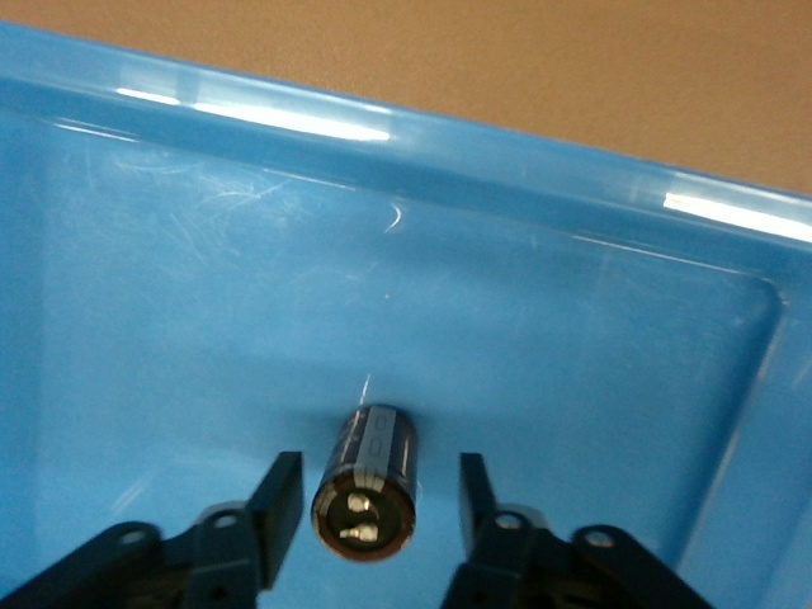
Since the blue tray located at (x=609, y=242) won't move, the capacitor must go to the right in the image to meet it.
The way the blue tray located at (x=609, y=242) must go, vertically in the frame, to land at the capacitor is down.
